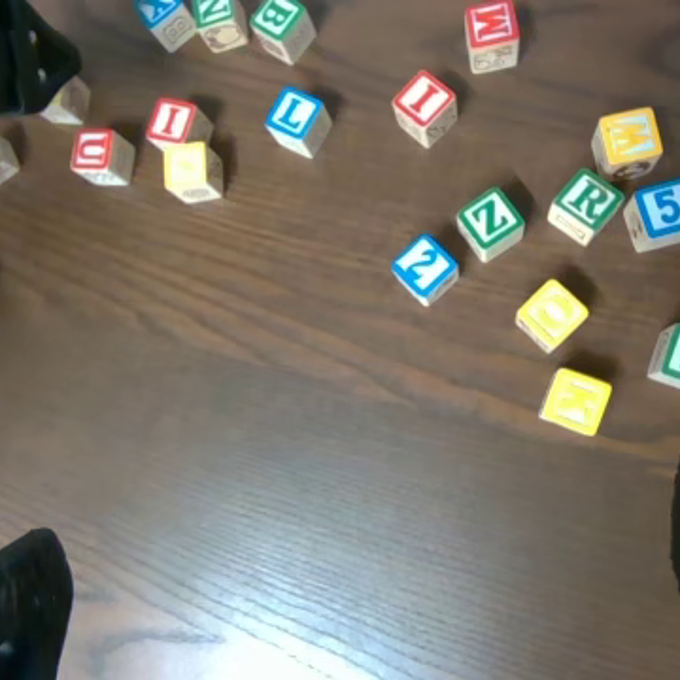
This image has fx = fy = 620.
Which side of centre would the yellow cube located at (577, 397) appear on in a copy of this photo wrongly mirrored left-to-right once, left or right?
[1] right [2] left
2
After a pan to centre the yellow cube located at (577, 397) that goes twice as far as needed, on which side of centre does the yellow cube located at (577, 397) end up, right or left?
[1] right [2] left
2
